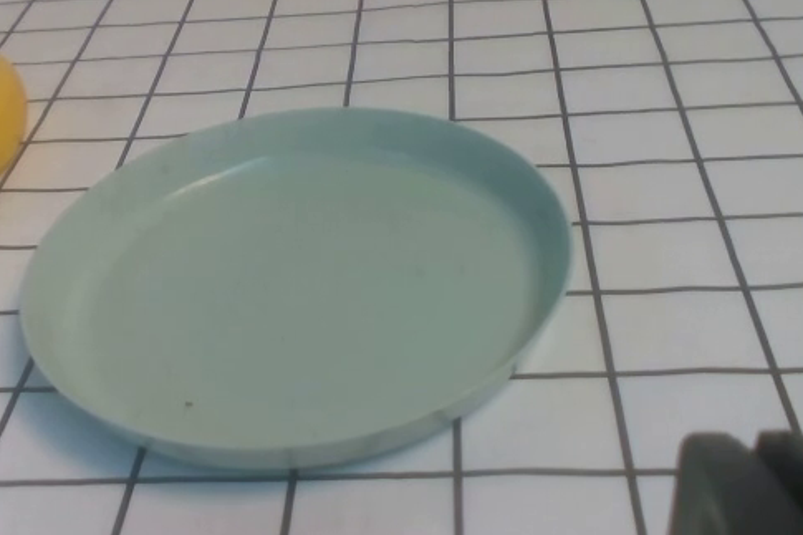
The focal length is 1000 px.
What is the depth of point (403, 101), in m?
0.462
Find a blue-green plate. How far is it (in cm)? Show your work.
Pixel: (292, 290)
Opposite edges: (23, 314), (568, 265)
Apparent size = sqrt((568 - 23)^2 + (314 - 265)^2) = 547 px
True size: about 18.6 cm
Depth = focal length * true size / apparent size = 1000 * 18.6 / 547 = 34.0 cm
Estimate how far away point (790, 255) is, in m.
0.359
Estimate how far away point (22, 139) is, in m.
0.464
